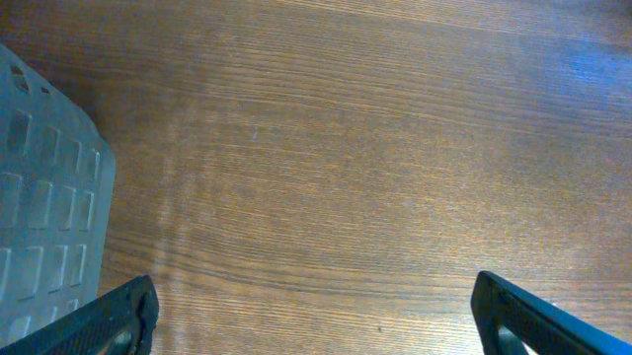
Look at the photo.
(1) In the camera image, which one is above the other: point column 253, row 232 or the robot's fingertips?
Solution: Point column 253, row 232
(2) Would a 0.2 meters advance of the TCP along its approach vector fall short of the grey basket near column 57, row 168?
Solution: No
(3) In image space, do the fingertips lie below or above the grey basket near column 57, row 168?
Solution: Below
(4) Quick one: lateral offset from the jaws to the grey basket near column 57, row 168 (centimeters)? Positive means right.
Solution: -16.3
